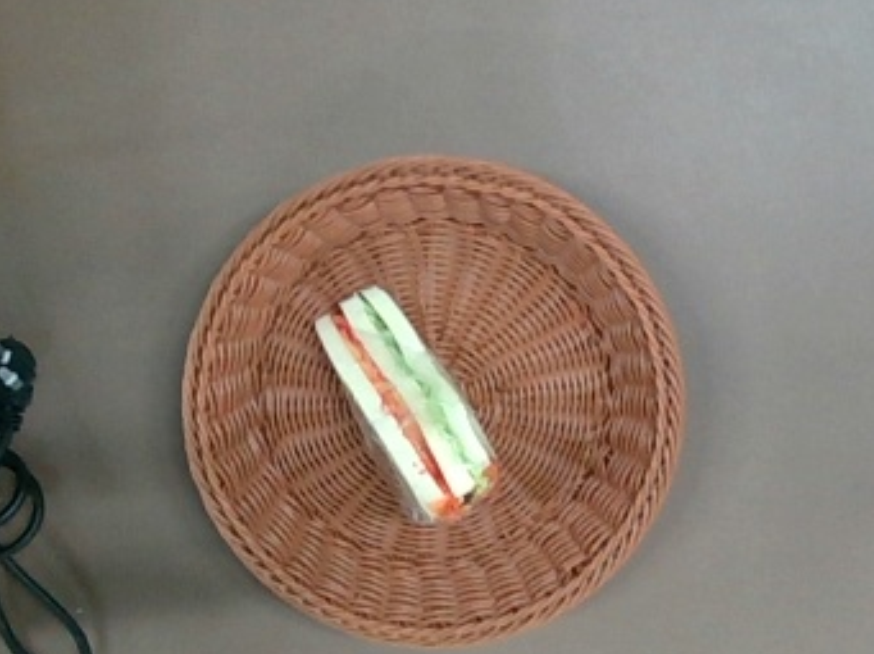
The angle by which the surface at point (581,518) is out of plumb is 50°.
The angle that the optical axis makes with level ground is 82°.
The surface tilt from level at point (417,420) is 41°.
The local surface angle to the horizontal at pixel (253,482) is 51°.
